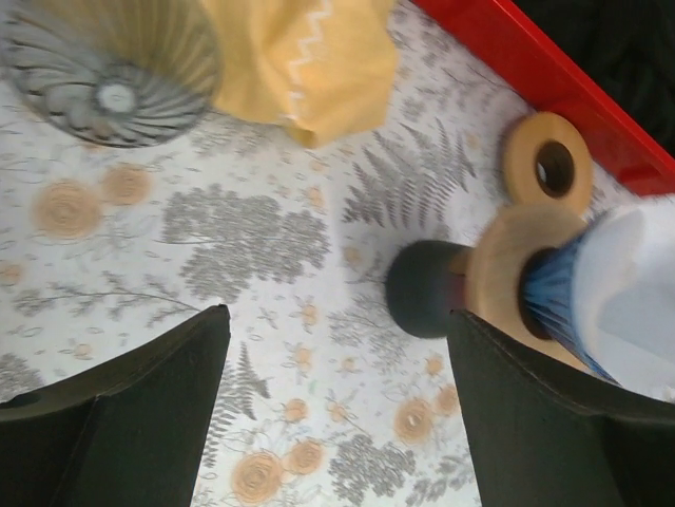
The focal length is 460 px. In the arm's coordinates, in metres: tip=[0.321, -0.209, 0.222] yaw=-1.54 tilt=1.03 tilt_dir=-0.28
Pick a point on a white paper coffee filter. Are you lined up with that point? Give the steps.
White paper coffee filter: at (643, 289)
Spot straight below the gripper: (216, 304)
Offset right in the image ≈ 0.163 m
Offset up in the image ≈ 0.009 m
Image right, in the arm's axes = (cos(yaw), sin(yaw)) = (cos(-1.54), sin(-1.54)) = (0.031, -1.000)
Image up, in the arm's axes = (-sin(yaw), cos(yaw)) = (1.000, 0.031)
Move = offset right * image right + offset up * image up = 0.163 * (0.031, -1.000) + 0.009 * (1.000, 0.031) = (0.014, -0.163) m
New position = tip + move = (0.321, -0.209) + (0.014, -0.163) = (0.335, -0.372) m
Distance to move = sqrt(0.014^2 + (-0.163)^2) = 0.164 m
Lined up (within 0.02 m)? 0.164 >= 0.02, so no
